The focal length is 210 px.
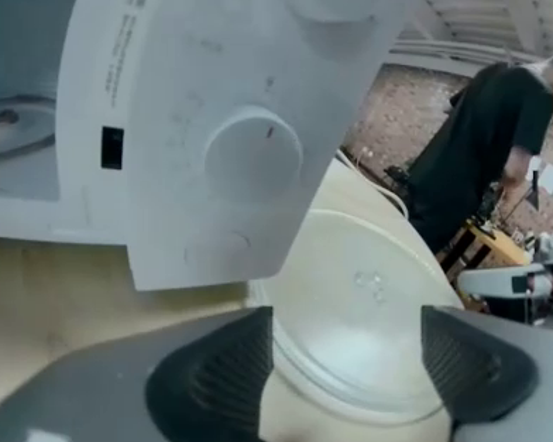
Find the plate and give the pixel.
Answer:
(350, 305)

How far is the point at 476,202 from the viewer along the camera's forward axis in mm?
532

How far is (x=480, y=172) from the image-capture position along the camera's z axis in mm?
491

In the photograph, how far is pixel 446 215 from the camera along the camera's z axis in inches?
23.21

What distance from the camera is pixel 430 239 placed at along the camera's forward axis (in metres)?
0.639
